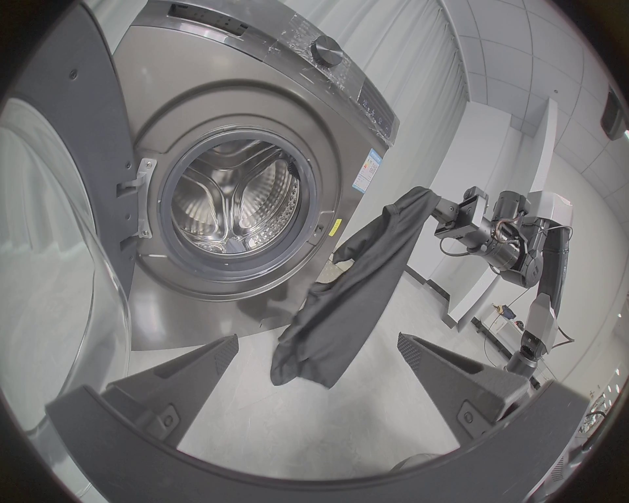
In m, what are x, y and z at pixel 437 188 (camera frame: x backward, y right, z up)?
(-2.022, 1.761, 0.899)

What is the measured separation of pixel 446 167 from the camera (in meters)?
1.894

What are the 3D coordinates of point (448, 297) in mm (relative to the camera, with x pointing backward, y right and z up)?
(-2122, 2041, -715)

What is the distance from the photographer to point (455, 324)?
1353 millimetres

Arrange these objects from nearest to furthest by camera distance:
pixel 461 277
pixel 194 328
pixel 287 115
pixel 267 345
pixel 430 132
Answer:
pixel 287 115, pixel 194 328, pixel 267 345, pixel 430 132, pixel 461 277

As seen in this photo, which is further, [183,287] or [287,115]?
[183,287]

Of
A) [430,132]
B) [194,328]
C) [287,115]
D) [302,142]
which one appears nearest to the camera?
[287,115]

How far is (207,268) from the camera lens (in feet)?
1.080

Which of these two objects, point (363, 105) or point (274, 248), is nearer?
point (363, 105)

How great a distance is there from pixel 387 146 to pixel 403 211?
28.3 cm

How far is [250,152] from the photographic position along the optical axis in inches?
19.14

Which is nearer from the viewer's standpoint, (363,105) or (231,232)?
(363,105)

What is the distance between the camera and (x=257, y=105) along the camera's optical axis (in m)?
0.208

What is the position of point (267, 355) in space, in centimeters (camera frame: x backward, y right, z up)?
(-54.4, -16.9, -37.7)

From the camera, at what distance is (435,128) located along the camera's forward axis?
1363 millimetres

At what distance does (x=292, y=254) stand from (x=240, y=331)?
330 mm

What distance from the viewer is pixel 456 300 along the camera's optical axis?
153.1 cm

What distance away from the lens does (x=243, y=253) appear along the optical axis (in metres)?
0.449

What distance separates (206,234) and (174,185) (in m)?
0.392

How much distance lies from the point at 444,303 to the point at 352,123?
2.656 metres

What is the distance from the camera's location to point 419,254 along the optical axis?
2258mm

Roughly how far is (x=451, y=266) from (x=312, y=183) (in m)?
2.689

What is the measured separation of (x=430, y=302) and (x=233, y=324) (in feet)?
6.966
